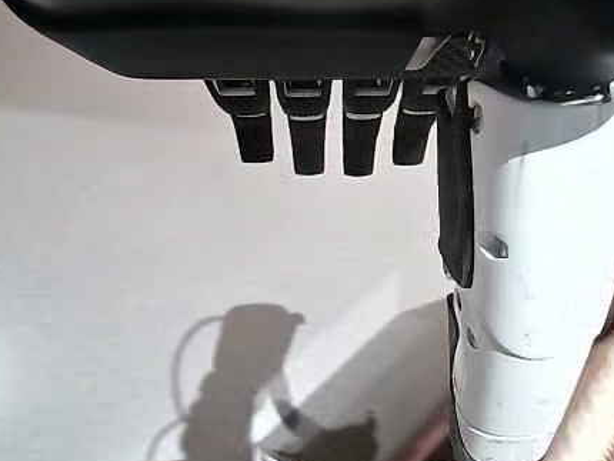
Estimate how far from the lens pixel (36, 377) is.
About 0.563 meters
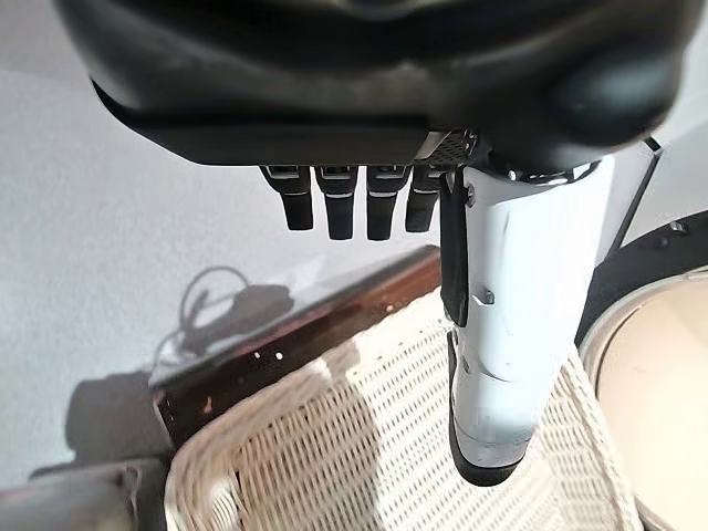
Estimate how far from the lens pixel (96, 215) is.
About 0.584 meters
